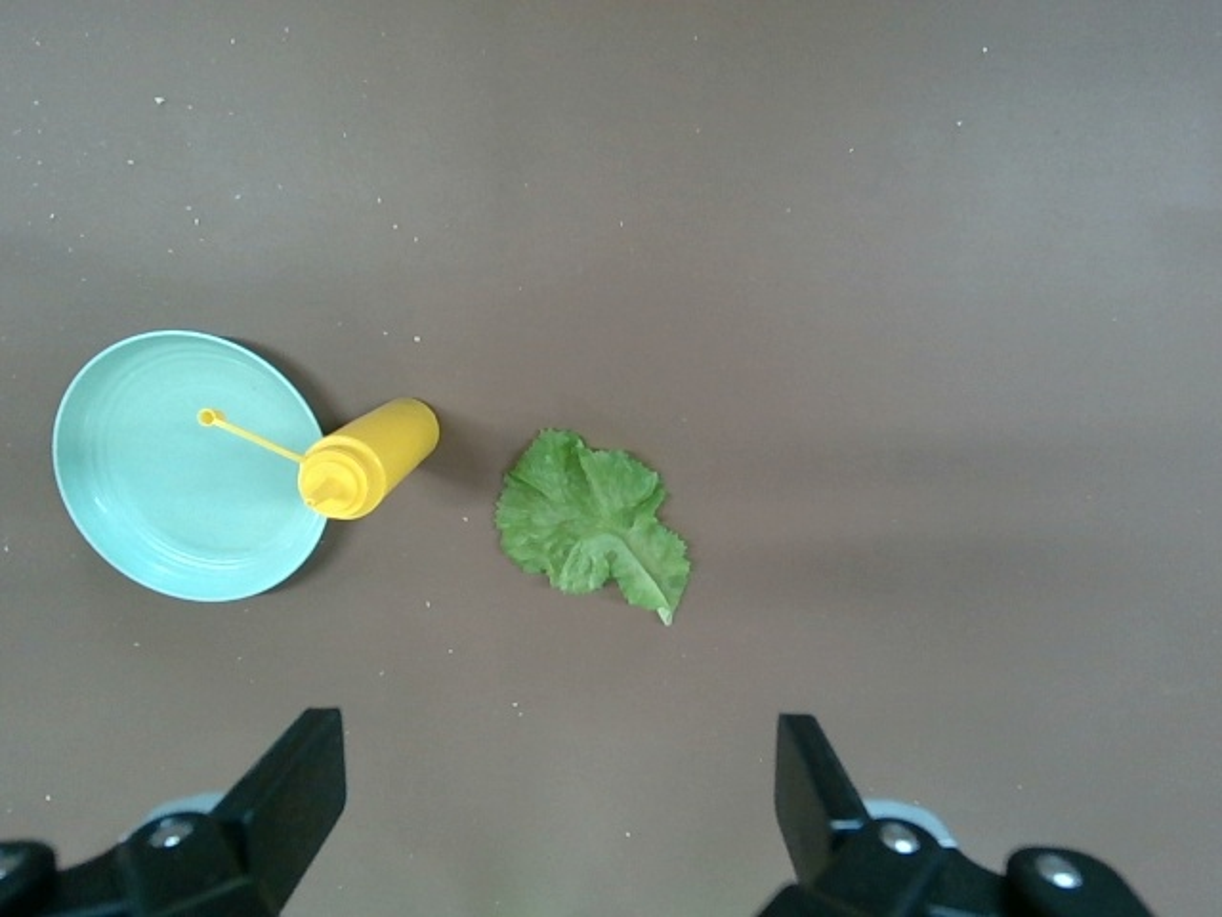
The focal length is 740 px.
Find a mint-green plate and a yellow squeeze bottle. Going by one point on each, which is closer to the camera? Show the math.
Mint-green plate: pixel (193, 511), depth ≈ 55.0 cm
Yellow squeeze bottle: pixel (354, 467), depth ≈ 39.3 cm
Depths: 39.3 < 55.0
Answer: yellow squeeze bottle
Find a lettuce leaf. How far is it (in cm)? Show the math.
Position in the image: (579, 524)
Edges: (504, 487), (686, 557)
Size in the image = √((686 − 504)² + (557 − 487)²) = 195 px
True size ≈ 14.5 cm
Distance from the camera = focal length × true size ÷ size in the image = 740 × 14.5 ÷ 195 = 55.0 cm
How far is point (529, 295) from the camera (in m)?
0.515
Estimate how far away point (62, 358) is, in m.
0.529
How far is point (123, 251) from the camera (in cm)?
51.1
